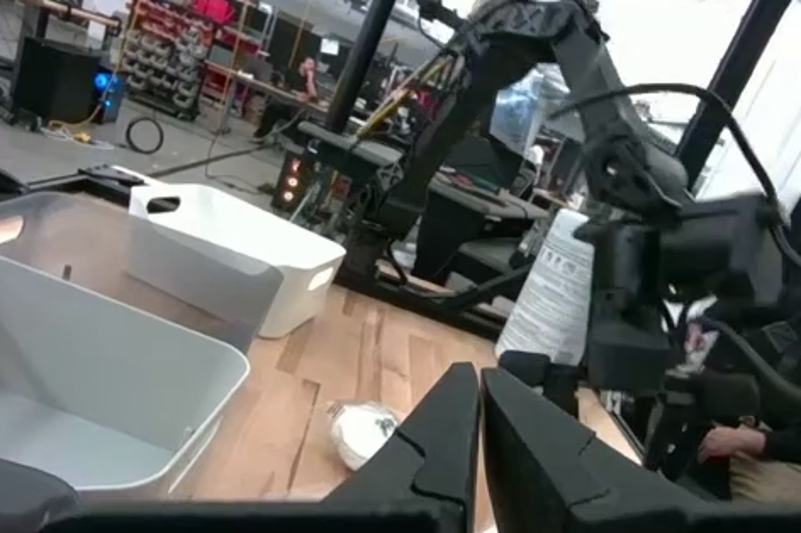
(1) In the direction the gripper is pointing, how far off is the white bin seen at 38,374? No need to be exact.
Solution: Estimated 24 centimeters.
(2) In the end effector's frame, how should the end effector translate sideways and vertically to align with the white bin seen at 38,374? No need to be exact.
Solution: Move 28 centimeters left and 13 centimeters down.
